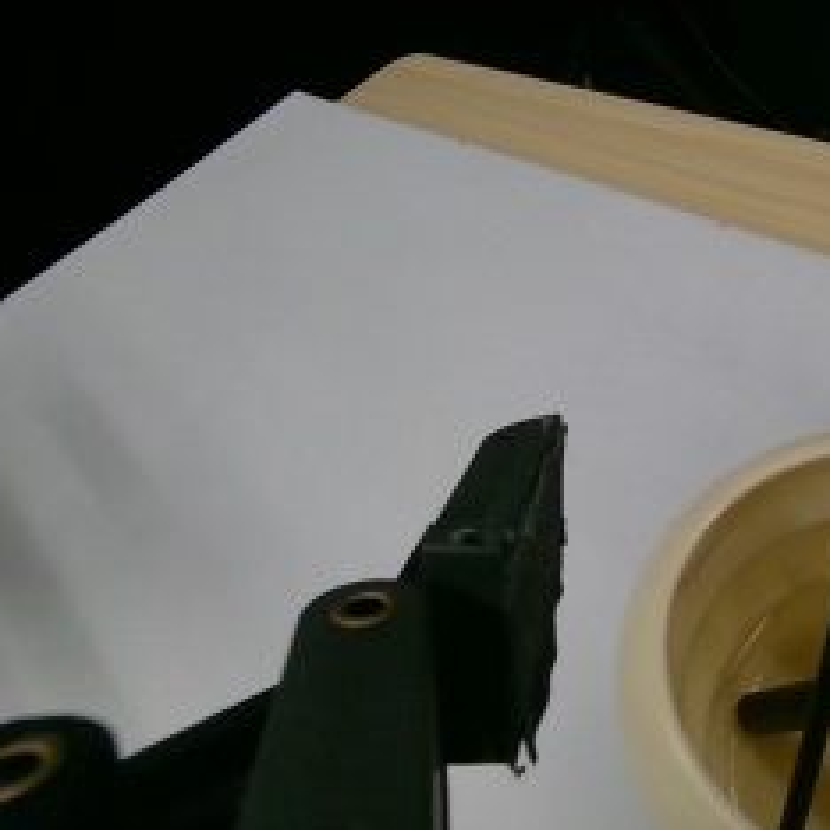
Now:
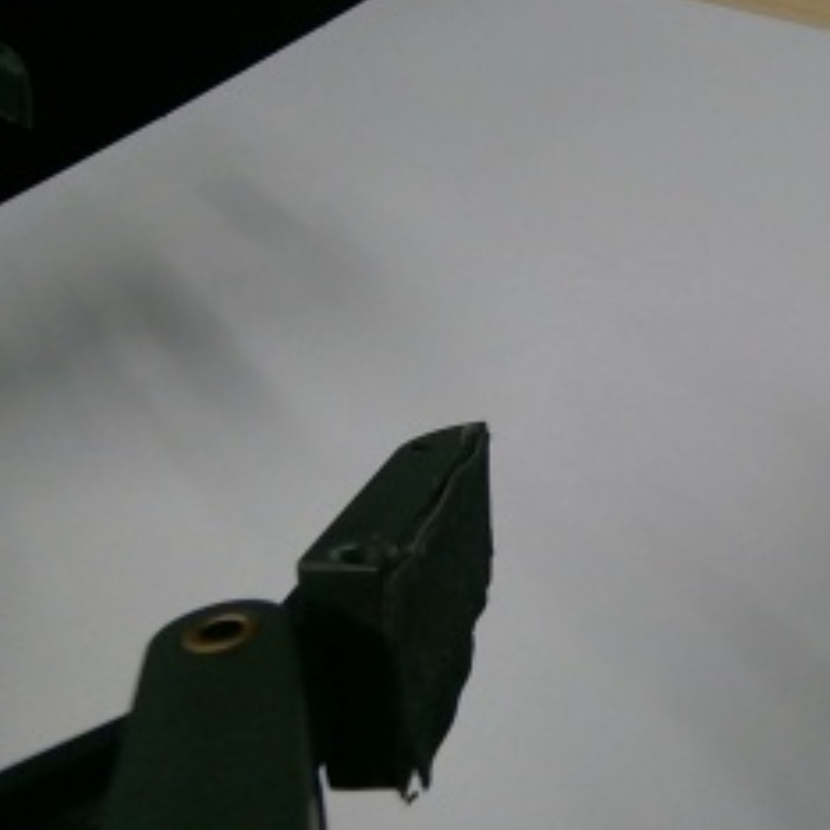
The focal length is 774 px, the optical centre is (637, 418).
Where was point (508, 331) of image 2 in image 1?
[303, 568]
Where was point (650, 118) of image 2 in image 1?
[455, 304]
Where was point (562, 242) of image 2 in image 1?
[360, 459]
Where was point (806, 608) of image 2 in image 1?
out of view
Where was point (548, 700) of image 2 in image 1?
out of view
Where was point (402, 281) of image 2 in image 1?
[210, 509]
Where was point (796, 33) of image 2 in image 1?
[597, 198]
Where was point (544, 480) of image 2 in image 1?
hidden
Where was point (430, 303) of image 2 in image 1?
[234, 535]
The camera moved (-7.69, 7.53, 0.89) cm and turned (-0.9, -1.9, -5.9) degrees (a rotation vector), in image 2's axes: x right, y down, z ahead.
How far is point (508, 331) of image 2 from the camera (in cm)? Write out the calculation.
Match in image 1: (303, 568)
Lens distortion: small
With the camera's turn undone = (303, 568) rotated by (0.9, 1.9, 5.9) degrees = (321, 520)
Parallax in y = 520 − 331 = 189 px
Pixels from centre = 520 − 418 = 102 px
Depth = (focal length × move down − pixels from centre × move ahead) / parallax = (774 × 7.53 − 102 × 0.89) / 189 = (5828.22 − 90.78) / 189 = 5737.44 / 189 = 30.4 cm
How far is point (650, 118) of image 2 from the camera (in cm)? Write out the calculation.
Match in image 1: (455, 304)
Lens distortion: small
With the camera's turn undone = (455, 304) rotated by (0.9, 1.9, 5.9) degrees = (495, 276)
Parallax in y = 276 − 118 = 158 px
Pixels from centre = 276 − 418 = -142 px
Depth = (focal length × move down − pixels from centre × move ahead) / parallax = (774 × 7.53 − (-142) × 0.89) / 158 = (5828.22 − (-126.38)) / 158 = 5954.6 / 158 = 37.7 cm
